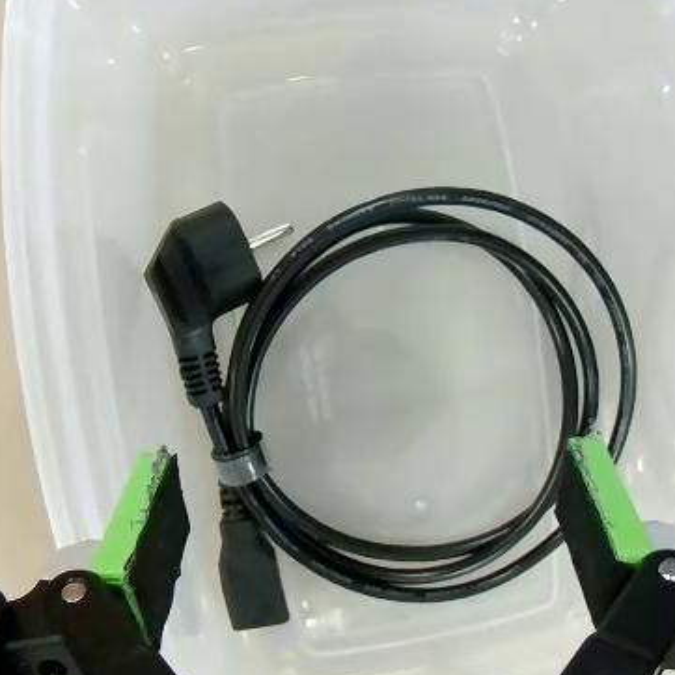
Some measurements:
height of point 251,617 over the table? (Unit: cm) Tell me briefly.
Its height is 3.4 centimeters.

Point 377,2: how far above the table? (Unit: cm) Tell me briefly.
Its height is 2.0 centimeters.

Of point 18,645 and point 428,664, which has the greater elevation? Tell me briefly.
Point 18,645 is higher.

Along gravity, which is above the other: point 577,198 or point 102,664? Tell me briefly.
Point 102,664 is higher.

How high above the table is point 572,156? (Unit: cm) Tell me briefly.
It's 1.6 centimeters up.

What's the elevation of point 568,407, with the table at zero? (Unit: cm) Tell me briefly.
Its height is 2.4 centimeters.

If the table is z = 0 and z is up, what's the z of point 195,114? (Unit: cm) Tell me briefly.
Its height is 1.5 centimeters.

